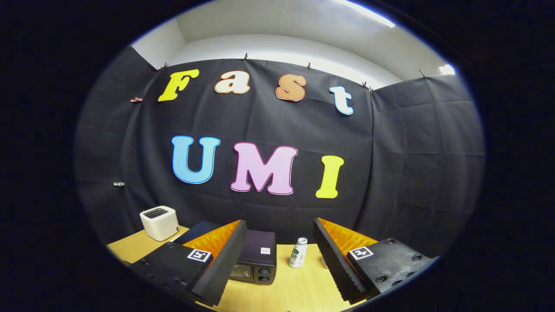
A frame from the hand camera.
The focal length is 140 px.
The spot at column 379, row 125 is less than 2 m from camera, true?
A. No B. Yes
B. Yes
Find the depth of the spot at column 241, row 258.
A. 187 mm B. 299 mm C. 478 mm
B. 299 mm
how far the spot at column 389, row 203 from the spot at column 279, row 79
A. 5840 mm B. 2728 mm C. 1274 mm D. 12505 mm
C. 1274 mm
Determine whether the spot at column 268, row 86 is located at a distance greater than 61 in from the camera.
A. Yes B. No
B. No
